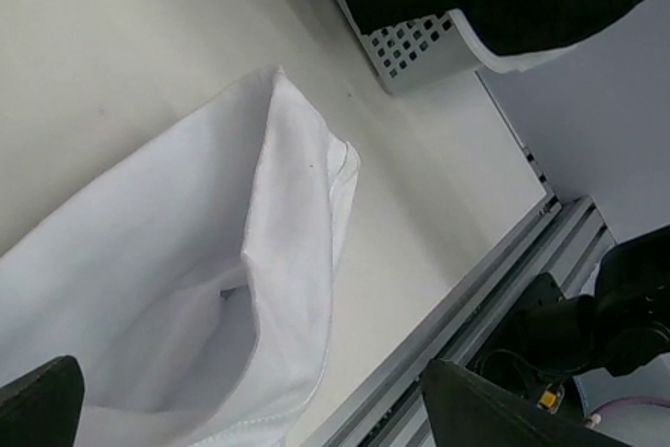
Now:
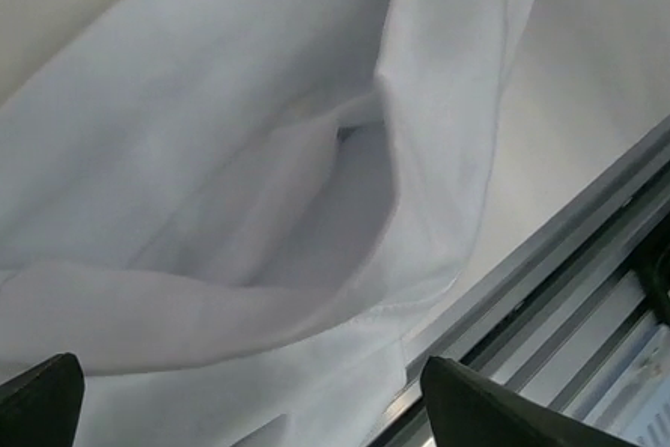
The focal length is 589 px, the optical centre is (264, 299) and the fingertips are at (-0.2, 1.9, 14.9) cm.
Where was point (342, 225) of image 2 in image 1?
[224, 359]
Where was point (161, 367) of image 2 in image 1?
out of view
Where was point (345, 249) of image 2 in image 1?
[226, 377]
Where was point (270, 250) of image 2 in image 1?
[173, 384]
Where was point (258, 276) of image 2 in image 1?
[164, 404]
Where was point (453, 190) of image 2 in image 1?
[303, 330]
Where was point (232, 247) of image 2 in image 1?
[144, 383]
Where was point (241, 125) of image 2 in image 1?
[148, 291]
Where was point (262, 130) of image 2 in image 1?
[163, 294]
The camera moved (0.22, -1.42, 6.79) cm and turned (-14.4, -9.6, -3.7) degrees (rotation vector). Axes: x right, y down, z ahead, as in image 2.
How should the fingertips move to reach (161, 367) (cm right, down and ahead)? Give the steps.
Match in image 1: out of view, so can't triangulate
Depth by eye ≈ 15.3 cm
Right of the camera = (x - centre x) * depth / focal length = (161 - 264) * 15.3 / 589 = -2.7 cm
Down from the camera = (y - centre y) * depth / focal length = (367 - 299) * 15.3 / 589 = 1.8 cm
From the fingertips = (right, down, depth) - fingertips = (-2.7, 1.8, 15.3) - (-0.2, 1.9, 14.9) = (-2.5, -0.1, 0.4) cm
Would the fingertips close on that exact spot? maybe
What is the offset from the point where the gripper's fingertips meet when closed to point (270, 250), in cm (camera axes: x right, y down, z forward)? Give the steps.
Match in image 1: (173, 384)
Lens distortion: small
Corrected for the turn = (173, 384) rotated by (14.4, 9.6, 3.7) degrees = (273, 232)
Shift in y = 232 - 250 = -18 px
Pixels from centre = 232 - 299 = -67 px
Depth = (focal length * move down - pixels from centre * move ahead) / shift = (589 * (-1.42) - (-67) * 6.79) / (-18) = (-836.38 - (-454.93)) / (-18) = -381.45 / (-18) = 21.2 cm
Right of the camera = (x - centre x) * depth / focal length = (270 - 264) * 21.2 / 589 = 0.2 cm
Down from the camera = (y - centre y) * depth / focal length = (250 - 299) * 21.2 / 589 = -1.8 cm
From the fingertips = (right, down, depth) - fingertips = (0.2, -1.8, 21.2) - (-0.2, 1.9, 14.9) = (0.4, -3.7, 6.3) cm
Would the fingertips close on that exact spot? no
